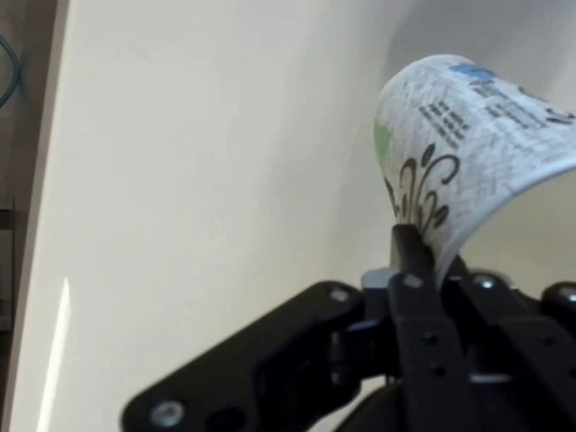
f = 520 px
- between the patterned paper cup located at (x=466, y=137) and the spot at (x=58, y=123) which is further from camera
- The spot at (x=58, y=123) is further.
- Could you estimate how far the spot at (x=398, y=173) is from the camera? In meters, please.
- 0.172 meters.
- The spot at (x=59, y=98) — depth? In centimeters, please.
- The depth is 20.4 centimeters.
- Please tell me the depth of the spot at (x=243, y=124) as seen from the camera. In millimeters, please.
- 240 millimeters or so.
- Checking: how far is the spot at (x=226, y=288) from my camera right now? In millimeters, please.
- Depth: 290 millimeters.
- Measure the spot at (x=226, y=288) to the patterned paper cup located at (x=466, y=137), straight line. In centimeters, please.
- Around 18.0 centimeters, point to point.
